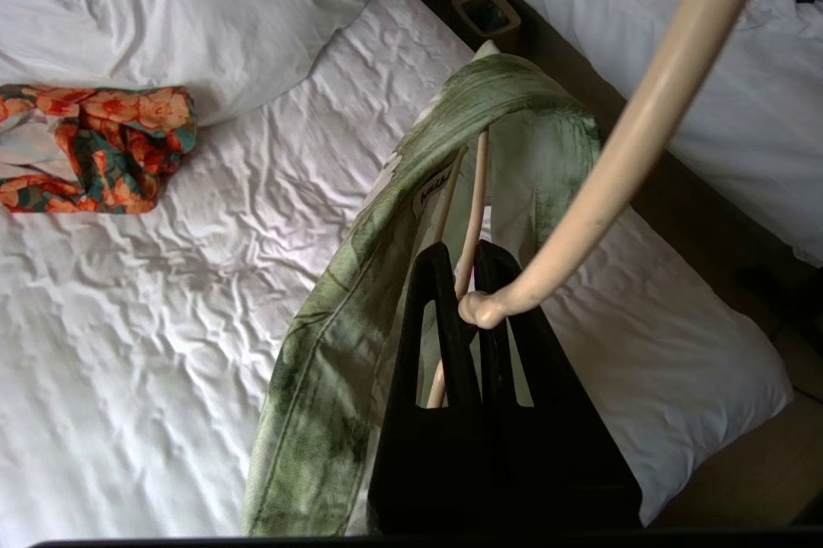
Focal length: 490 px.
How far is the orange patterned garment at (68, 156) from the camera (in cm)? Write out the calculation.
Physical span ~ 22.3 cm
Opposite edges: (68, 211), (69, 89)
Apparent span = sqrt((69 - 68)**2 + (211 - 89)**2) = 122 px
Distance from the camera = focal length * physical span / apparent span = 490 * 22.3 / 122 = 89.6 cm
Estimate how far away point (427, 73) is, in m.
1.07
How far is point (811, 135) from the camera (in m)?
1.04
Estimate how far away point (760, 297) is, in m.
1.41
